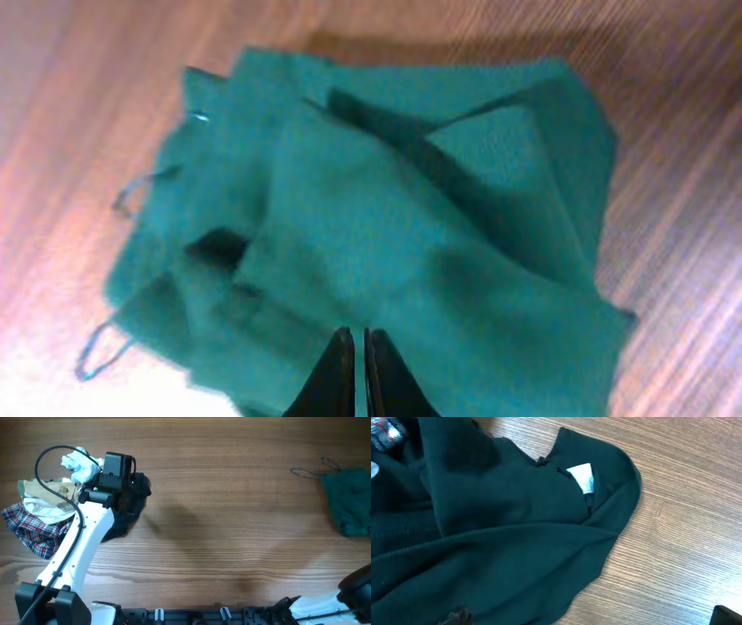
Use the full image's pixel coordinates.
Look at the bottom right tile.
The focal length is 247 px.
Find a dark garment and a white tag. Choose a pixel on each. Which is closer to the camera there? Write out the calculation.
Dark garment: at (503, 546), depth ≈ 18.4 cm
White tag: at (582, 476), depth ≈ 22.9 cm
Compare the depths: 18.4 < 22.9
Closer to the camera: dark garment
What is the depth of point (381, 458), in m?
0.17
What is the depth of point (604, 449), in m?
0.25
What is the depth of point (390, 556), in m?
0.14
